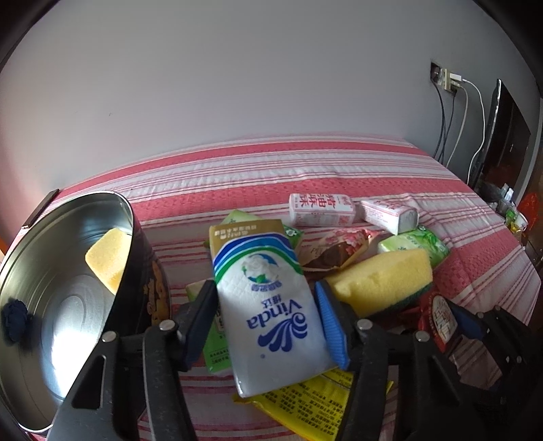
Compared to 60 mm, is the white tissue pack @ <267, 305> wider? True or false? False.
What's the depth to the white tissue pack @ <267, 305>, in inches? Roughly 3.6 in.
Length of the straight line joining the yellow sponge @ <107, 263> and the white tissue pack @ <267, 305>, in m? Roughly 0.136 m.
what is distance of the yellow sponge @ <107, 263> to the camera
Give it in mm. Roughly 131 mm.
